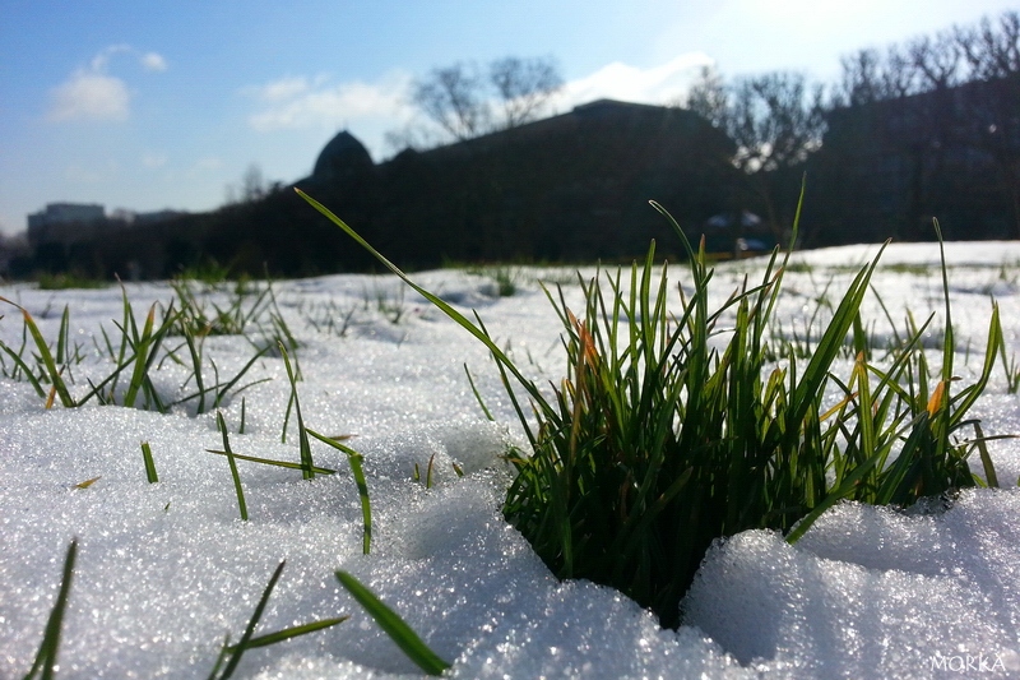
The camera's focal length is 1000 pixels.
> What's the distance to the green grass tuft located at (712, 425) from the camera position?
32.3 cm.
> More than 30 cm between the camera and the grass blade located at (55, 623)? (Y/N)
N.
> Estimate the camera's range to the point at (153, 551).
28.3 cm.
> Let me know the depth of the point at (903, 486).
32.9 cm.
